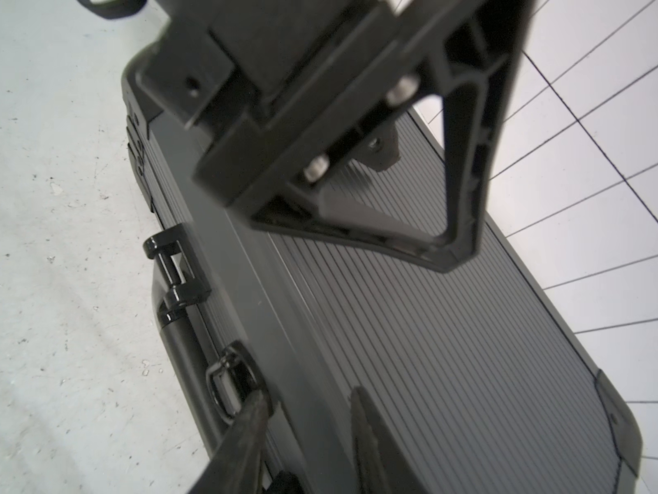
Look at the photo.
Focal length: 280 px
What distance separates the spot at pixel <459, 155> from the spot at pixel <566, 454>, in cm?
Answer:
17.7 cm
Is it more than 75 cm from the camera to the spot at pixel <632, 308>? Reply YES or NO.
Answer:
NO
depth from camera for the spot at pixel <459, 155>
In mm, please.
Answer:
72 mm
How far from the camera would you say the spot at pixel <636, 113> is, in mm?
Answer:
309 mm
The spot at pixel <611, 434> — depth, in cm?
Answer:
18.2 cm
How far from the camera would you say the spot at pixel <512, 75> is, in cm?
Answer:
5.7 cm
